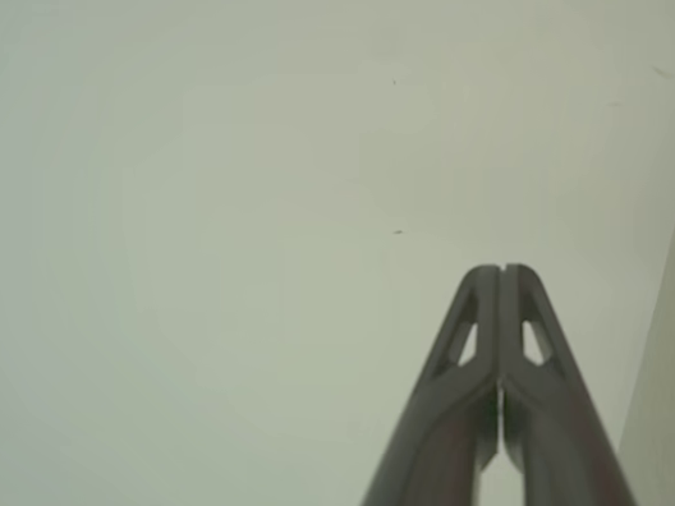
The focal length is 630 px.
Which one's nearer, the surface at 350,311 or the surface at 180,473?
Answer: surface at 350,311
Along the viewing direction, how far away is the surface at 348,408, in mm?
Answer: 695
How far is the surface at 450,105 from me, looking through this camera, in mm?
Answer: 518
Quick one: depth of the surface at 151,105, in mm?
Answer: 562
